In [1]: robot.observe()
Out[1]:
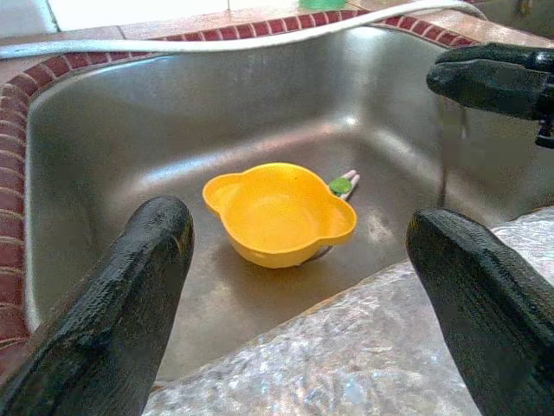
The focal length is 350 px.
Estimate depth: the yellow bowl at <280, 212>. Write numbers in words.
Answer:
thirty-four centimetres
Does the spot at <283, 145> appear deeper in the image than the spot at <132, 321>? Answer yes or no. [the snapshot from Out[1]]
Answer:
yes
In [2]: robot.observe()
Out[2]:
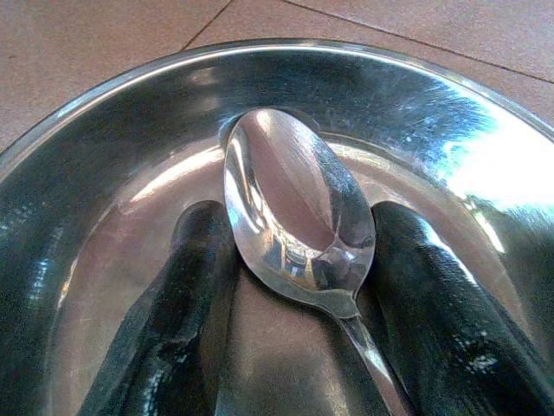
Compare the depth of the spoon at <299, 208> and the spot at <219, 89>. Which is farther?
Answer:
the spot at <219, 89>
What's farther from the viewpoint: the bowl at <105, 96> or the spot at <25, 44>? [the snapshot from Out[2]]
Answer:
the spot at <25, 44>
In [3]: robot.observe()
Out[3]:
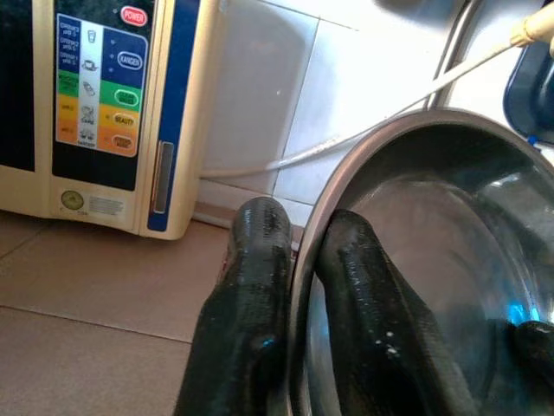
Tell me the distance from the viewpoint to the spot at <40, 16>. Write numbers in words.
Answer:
twenty-six centimetres
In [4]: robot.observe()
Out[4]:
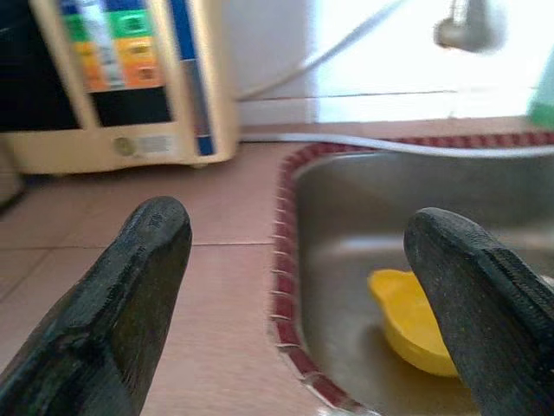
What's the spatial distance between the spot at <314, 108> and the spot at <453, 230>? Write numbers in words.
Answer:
forty-two centimetres
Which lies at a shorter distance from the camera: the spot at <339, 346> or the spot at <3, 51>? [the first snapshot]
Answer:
the spot at <339, 346>
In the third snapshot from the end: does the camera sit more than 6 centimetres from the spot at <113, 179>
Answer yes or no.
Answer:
yes
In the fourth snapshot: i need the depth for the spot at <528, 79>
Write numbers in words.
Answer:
forty-six centimetres
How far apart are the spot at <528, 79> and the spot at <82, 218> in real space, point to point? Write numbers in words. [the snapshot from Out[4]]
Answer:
fifty-six centimetres
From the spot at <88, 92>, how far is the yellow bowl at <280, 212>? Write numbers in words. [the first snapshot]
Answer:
twenty-one centimetres
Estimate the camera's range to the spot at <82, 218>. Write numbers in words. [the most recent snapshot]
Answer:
thirty-one centimetres
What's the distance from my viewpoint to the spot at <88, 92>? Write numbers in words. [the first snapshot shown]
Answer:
thirty-two centimetres
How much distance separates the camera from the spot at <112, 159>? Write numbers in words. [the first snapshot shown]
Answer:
thirty-five centimetres
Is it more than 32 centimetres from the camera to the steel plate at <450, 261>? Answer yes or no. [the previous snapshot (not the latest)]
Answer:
no
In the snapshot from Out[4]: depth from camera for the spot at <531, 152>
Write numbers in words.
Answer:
forty centimetres
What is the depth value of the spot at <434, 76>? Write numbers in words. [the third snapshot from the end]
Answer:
eleven centimetres
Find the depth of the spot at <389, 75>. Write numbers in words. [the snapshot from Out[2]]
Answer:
twelve centimetres
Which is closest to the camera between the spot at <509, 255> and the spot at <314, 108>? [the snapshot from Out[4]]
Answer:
the spot at <509, 255>
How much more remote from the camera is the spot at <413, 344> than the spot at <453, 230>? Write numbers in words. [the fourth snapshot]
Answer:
twenty-three centimetres
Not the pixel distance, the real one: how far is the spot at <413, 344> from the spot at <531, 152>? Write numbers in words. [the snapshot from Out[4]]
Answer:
twenty-seven centimetres
